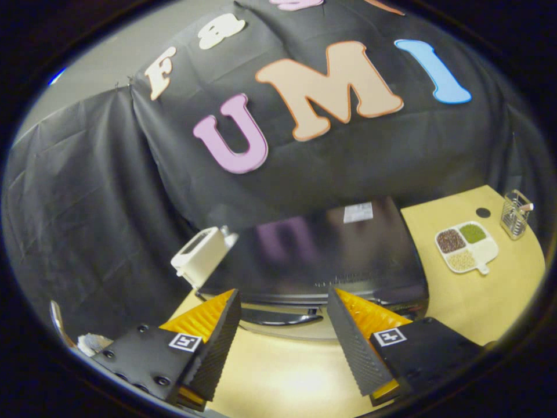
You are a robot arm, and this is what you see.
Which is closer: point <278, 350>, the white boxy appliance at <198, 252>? point <278, 350>
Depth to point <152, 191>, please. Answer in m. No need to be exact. 0.74 m
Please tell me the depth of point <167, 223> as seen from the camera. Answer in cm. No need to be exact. 78 cm
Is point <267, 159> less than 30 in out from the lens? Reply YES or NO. YES
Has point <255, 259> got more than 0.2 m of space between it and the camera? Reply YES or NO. YES
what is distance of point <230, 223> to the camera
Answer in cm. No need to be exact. 85 cm
